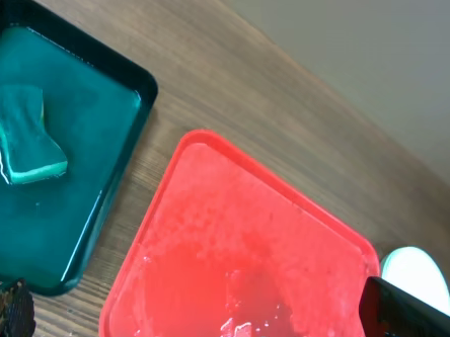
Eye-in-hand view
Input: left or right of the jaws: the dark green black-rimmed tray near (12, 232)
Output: left
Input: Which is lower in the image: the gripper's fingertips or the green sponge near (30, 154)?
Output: the gripper's fingertips
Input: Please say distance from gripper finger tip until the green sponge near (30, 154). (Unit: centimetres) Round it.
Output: 27
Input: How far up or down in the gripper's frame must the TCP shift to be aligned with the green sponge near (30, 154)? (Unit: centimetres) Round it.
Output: down: 4
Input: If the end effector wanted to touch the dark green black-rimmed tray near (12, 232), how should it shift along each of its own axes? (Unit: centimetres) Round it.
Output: left: 17, down: 11, forward: 18
